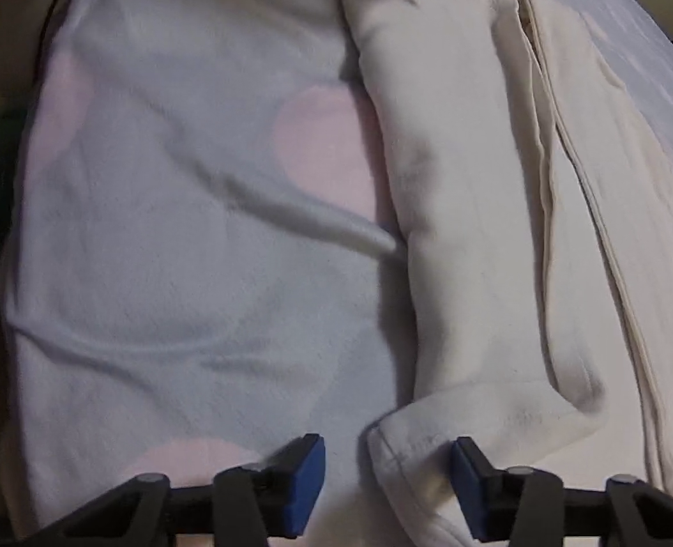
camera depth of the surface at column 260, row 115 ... 17.9 cm
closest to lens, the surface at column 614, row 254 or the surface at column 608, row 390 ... the surface at column 608, row 390
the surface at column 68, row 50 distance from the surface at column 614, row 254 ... 33.6 cm
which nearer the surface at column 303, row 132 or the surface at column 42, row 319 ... the surface at column 42, row 319
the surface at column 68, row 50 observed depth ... 15.3 cm
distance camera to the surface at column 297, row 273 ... 16.5 cm
